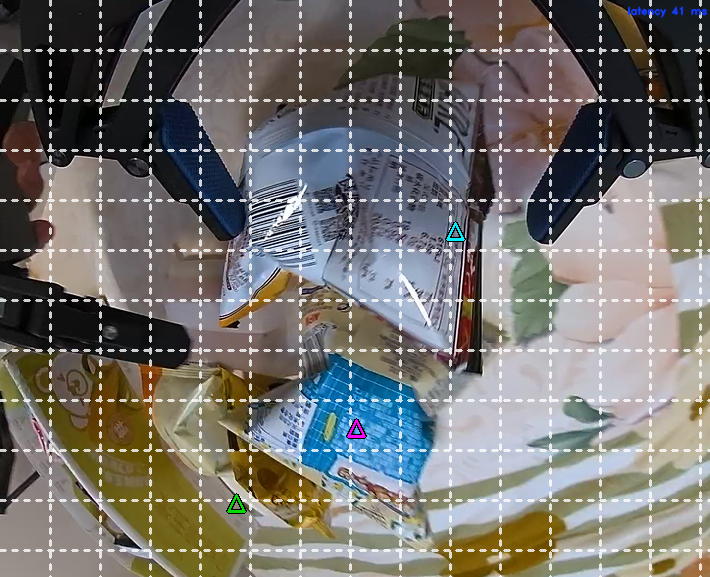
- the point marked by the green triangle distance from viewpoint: 300 mm
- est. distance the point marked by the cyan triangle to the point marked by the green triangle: 361 mm
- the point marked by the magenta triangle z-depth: 110 mm
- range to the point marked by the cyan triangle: 93 mm
